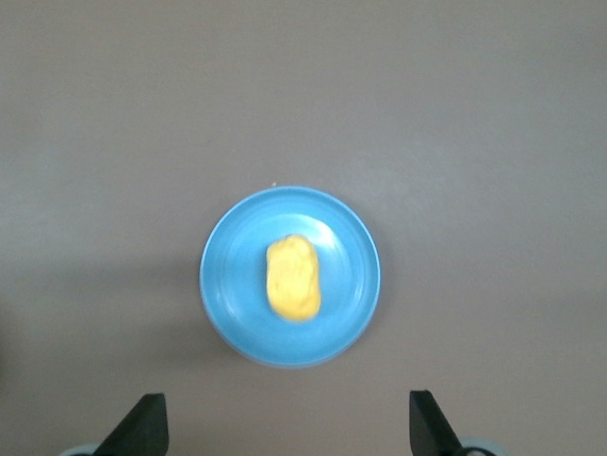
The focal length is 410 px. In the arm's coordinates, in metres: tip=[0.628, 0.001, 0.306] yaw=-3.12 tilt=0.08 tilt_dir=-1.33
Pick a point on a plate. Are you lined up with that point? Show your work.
Plate: pixel (228, 312)
Spot straight below the gripper: (307, 296)
Offset right in the picture ≈ -0.090 m
Offset up in the picture ≈ -0.021 m
Picture right, in the arm's axes = (cos(yaw), sin(yaw)) = (cos(-3.12), sin(-3.12)) = (-1.000, -0.022)
Picture up, in the arm's axes = (-sin(yaw), cos(yaw)) = (0.022, -1.000)
Move = offset right × picture right + offset up × picture up = -0.090 × (-1.000, -0.022) + (-0.021) × (0.022, -1.000) = (0.090, 0.023) m
Goal = tip + move = (0.628, 0.001) + (0.090, 0.023) = (0.718, 0.024) m
Length of the move = √(0.090² + 0.023²) = 0.093 m
Lined up (within 0.02 m)? 0.093 ≥ 0.02, so no
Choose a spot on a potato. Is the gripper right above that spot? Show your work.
Potato: pixel (294, 279)
Spot straight below the gripper: (307, 296)
Offset right in the picture ≈ -0.014 m
Offset up in the picture ≈ 0.018 m
Picture right, in the arm's axes = (cos(yaw), sin(yaw)) = (cos(-3.12), sin(-3.12)) = (-1.000, -0.022)
Picture up, in the arm's axes = (-sin(yaw), cos(yaw)) = (0.022, -1.000)
Move = offset right × picture right + offset up × picture up = -0.014 × (-1.000, -0.022) + 0.018 × (0.022, -1.000) = (0.014, -0.018) m
Goal = tip + move = (0.628, 0.001) + (0.014, -0.018) = (0.642, -0.017) m
Length of the move = √(0.014² + (-0.018)²) = 0.023 m
Lined up (within 0.02 m)? 0.023 ≥ 0.02, so no
